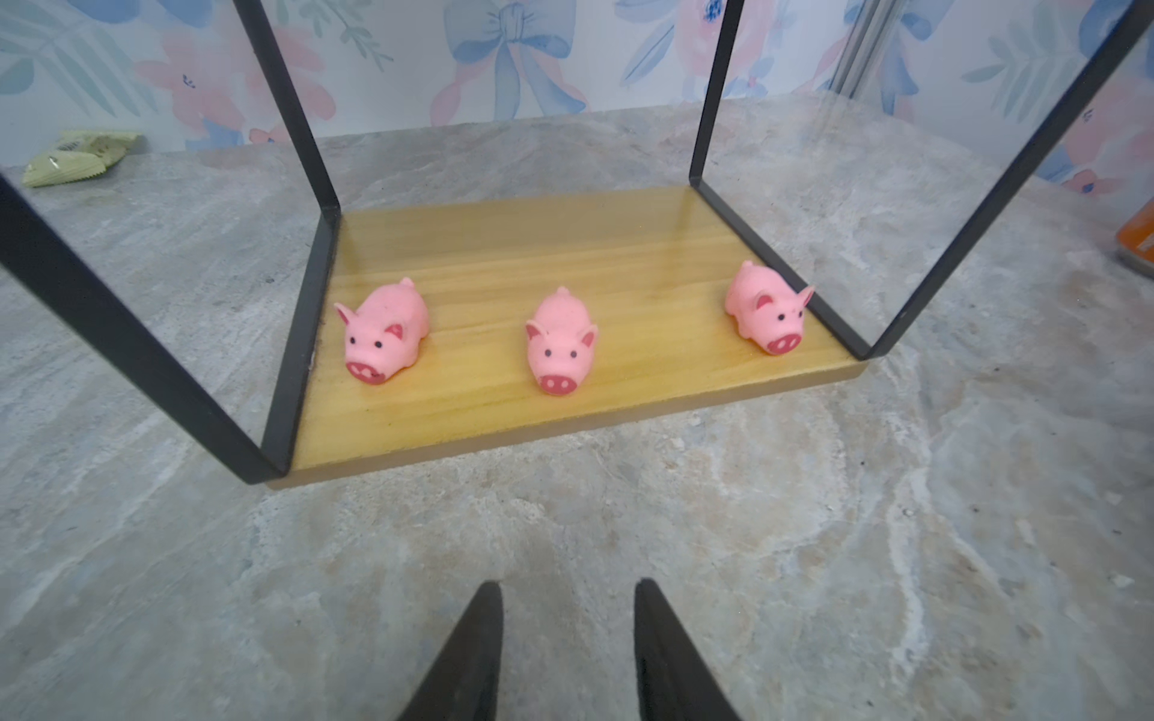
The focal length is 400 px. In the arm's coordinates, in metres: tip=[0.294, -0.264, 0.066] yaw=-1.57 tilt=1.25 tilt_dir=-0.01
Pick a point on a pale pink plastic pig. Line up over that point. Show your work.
Pale pink plastic pig: pixel (562, 331)
Where the gripper would land: (559, 660)
Gap right in the image ≈ 0.000 m
Gap up in the image ≈ 0.108 m
Image right, in the arm's axes = (cos(yaw), sin(yaw)) = (cos(-1.57), sin(-1.57)) = (0.001, -1.000)
Image up, in the arm's axes = (-sin(yaw), cos(yaw)) = (1.000, 0.001)
Move = gap right × image right + gap up × image up = 0.000 × (0.001, -1.000) + 0.108 × (1.000, 0.001) = (0.108, 0.000) m
Goal = tip + move = (0.294, -0.264) + (0.108, 0.000) = (0.402, -0.264) m
Distance to move = √(0.108² + 0.000²) = 0.108 m
Lined up to begin with (within 0.02 m)? 0.108 ≥ 0.02, so no
